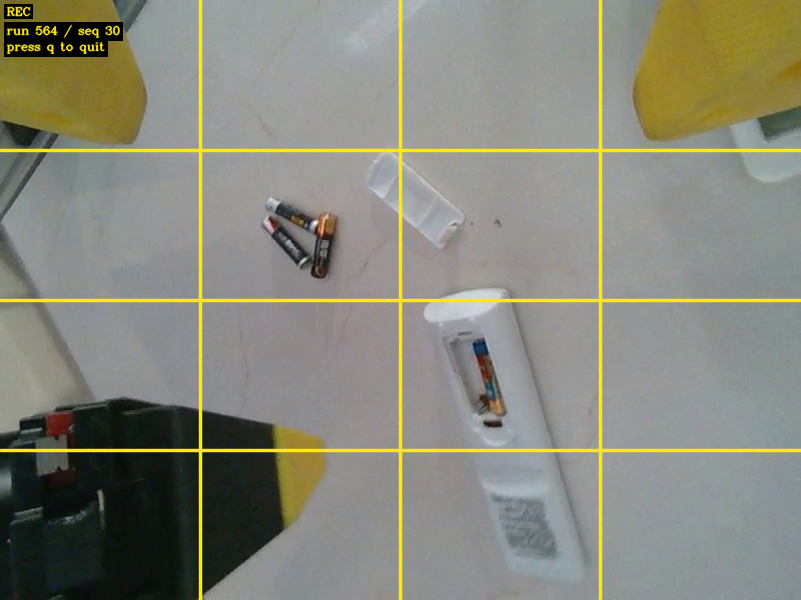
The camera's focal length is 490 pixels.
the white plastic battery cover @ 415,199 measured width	2.4 centimeters
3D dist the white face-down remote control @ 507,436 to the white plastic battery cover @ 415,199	14.1 centimeters
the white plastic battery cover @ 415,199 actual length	6.2 centimeters
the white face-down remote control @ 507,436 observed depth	27.1 centimeters
